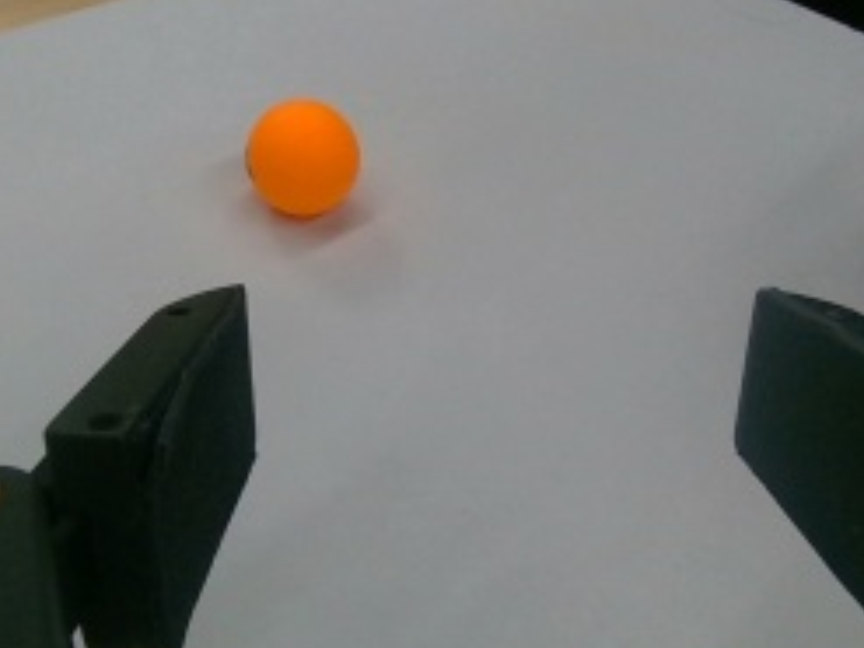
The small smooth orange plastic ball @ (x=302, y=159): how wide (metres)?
Approx. 0.038 m

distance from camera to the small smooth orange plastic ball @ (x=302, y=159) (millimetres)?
Approx. 257 mm

